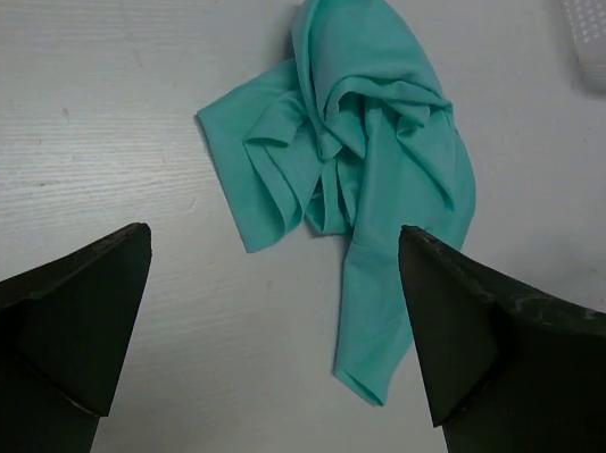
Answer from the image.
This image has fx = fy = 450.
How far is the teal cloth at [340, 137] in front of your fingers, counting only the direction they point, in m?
0.163 m forward.
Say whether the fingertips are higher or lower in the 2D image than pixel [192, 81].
In the 2D image, the fingertips appear lower than pixel [192, 81].
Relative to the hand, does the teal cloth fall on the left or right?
Right, that's it.
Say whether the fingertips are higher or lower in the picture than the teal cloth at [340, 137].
In the picture, the fingertips appear lower than the teal cloth at [340, 137].
